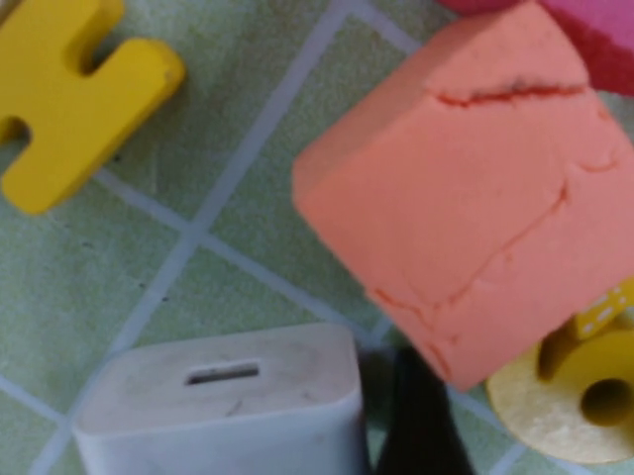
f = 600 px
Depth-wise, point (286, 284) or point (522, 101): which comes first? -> point (522, 101)
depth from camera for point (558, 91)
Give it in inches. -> 2.7
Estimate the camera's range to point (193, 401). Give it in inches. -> 3.6
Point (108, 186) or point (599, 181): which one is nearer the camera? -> point (599, 181)
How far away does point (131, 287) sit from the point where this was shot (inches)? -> 4.5
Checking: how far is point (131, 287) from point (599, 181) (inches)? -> 3.2
